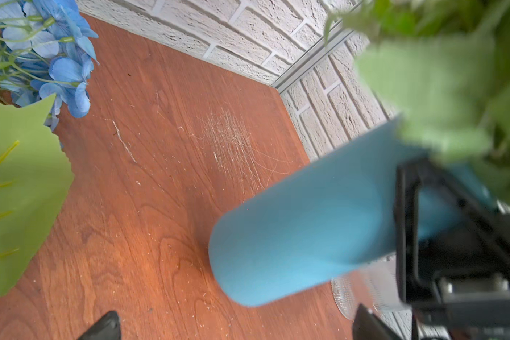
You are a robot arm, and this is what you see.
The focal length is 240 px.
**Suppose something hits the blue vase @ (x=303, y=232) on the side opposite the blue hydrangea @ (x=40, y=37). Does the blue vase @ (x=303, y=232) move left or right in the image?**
left

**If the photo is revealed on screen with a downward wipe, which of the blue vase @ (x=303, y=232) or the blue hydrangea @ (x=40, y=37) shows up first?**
the blue hydrangea

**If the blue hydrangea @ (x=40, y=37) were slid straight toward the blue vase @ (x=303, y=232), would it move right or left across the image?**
right

